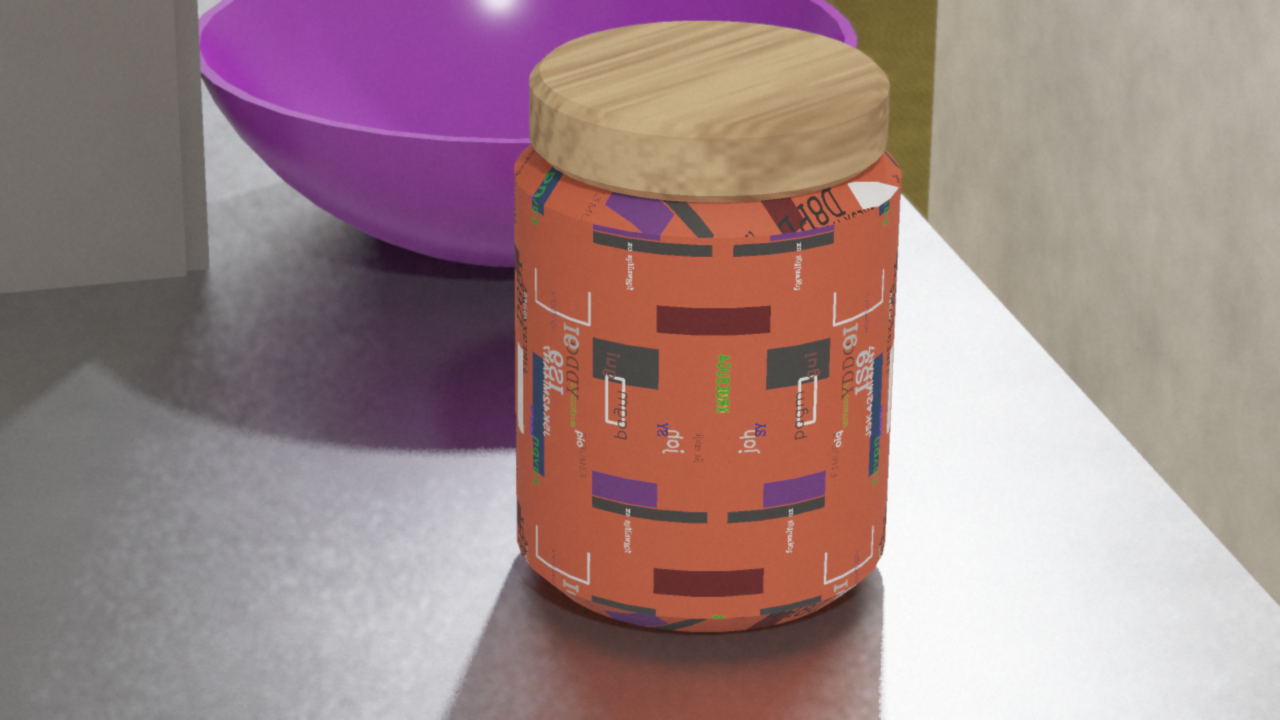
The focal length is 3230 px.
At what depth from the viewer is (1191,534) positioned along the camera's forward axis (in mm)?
667

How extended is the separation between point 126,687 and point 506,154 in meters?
0.191

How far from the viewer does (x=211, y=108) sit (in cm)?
91.7

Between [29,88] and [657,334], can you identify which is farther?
[29,88]

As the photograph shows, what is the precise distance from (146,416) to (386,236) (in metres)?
0.099

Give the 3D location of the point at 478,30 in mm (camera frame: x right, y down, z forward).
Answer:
(-45, -91, 892)

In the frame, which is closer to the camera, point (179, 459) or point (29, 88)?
point (179, 459)

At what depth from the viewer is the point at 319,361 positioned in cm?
74.7

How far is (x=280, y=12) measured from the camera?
0.862 metres

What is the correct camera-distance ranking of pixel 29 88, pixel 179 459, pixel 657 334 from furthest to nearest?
pixel 29 88, pixel 179 459, pixel 657 334

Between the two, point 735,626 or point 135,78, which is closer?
point 735,626

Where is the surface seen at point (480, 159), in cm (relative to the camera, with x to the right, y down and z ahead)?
(-3.7, -4.6, 74.7)

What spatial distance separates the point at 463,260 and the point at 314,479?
125 mm

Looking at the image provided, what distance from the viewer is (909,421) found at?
719 mm

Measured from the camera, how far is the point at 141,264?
79.2cm

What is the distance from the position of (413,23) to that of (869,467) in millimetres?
306

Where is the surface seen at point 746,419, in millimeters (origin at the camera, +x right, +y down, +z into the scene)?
(20, 11, 602)

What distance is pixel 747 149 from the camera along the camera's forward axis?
584 mm

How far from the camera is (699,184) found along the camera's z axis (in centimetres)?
58.6

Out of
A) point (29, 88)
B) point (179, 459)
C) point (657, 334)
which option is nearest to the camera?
point (657, 334)

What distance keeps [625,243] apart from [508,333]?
0.577 ft

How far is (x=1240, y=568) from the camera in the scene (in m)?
0.652
